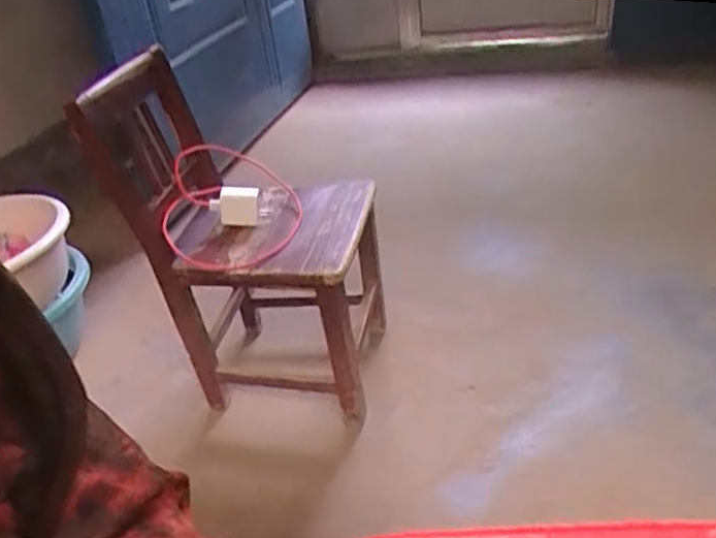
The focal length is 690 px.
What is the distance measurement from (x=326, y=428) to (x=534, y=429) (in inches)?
14.46

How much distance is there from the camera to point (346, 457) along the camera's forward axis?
122.9 cm

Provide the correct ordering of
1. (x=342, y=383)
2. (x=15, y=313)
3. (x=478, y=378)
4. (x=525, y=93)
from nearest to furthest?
1. (x=15, y=313)
2. (x=342, y=383)
3. (x=478, y=378)
4. (x=525, y=93)

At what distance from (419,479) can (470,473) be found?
9.6cm

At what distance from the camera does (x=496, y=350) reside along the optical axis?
57.22 inches

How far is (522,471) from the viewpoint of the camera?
1073 mm

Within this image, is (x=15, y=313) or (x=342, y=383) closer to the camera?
(x=15, y=313)

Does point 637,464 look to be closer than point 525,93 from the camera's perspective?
Yes

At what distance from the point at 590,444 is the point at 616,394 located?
4.59 inches

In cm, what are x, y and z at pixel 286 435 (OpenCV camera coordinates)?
(-13.5, 31.2, 130.2)

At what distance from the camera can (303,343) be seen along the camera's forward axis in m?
1.708

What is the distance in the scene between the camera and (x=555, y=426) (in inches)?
45.33

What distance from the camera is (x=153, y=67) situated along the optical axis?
116.6 centimetres

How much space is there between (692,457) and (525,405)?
0.265 m

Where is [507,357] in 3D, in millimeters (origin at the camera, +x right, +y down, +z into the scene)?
(306, 182, 1417)

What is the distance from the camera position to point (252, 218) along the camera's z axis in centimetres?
118.6

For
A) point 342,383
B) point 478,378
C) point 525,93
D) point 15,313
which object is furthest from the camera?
point 525,93

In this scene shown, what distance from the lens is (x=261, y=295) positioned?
1.383m

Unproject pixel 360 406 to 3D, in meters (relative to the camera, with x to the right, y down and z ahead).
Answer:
(0.005, 0.243, 1.227)

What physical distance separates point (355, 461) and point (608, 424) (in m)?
0.432

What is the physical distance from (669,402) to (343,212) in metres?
0.636

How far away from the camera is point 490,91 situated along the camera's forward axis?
110.41 inches

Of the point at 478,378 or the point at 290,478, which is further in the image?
the point at 478,378
